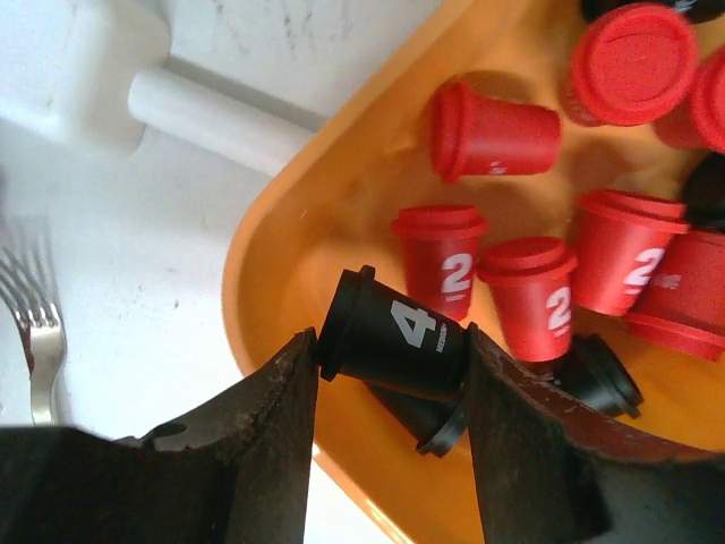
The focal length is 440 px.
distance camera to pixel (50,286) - 21.6 centimetres.
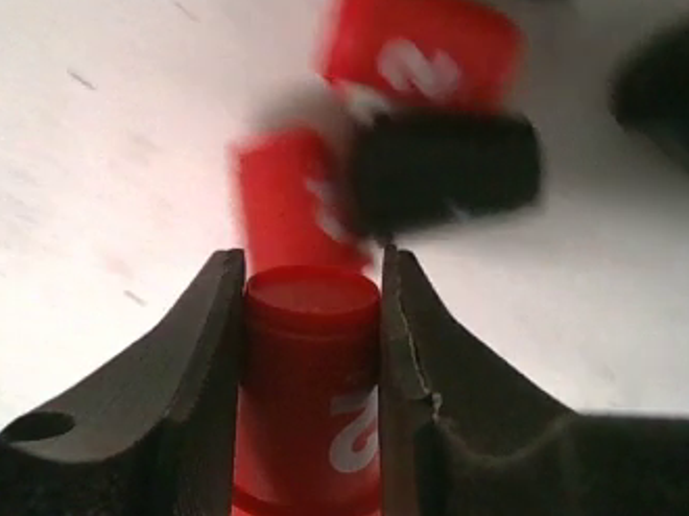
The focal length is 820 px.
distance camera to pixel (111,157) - 22.7 centimetres.
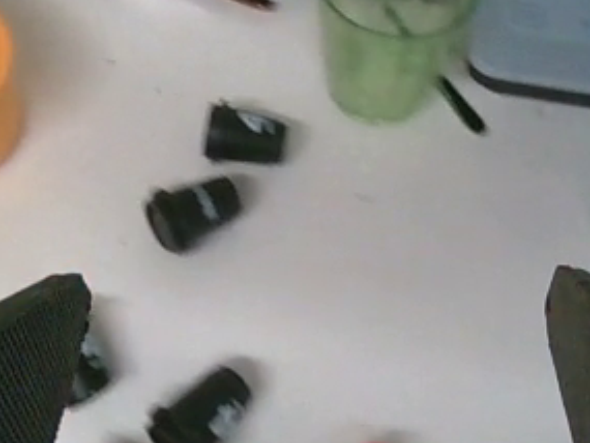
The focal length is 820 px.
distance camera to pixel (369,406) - 39.1 centimetres.
